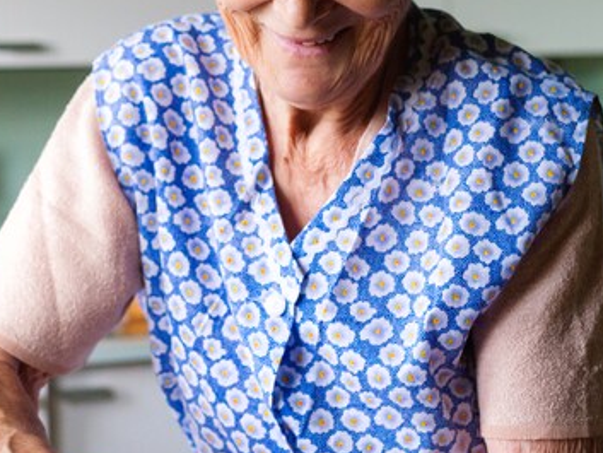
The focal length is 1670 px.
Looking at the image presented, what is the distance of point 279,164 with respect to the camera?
4.26 ft

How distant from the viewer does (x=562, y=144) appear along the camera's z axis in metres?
1.24

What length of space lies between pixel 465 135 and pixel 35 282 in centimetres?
35

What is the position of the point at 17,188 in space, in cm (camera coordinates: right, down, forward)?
(-56, -7, 329)

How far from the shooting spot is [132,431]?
2761mm

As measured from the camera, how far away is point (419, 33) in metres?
1.32

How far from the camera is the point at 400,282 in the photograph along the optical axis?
124 cm

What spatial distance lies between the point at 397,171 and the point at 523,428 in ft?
0.68

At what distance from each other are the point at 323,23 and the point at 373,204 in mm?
147

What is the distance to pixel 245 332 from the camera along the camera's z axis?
50.4 inches

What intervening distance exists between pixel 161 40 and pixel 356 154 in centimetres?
19

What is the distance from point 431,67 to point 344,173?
0.10 metres

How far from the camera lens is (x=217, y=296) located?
129 centimetres

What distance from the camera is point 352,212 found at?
1247 millimetres

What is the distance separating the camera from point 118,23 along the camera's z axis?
9.94 feet

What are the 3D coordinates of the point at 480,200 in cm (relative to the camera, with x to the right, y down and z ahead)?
(13, -2, 123)

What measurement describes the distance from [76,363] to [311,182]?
244mm

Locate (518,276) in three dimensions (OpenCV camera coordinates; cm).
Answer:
(15, 4, 123)
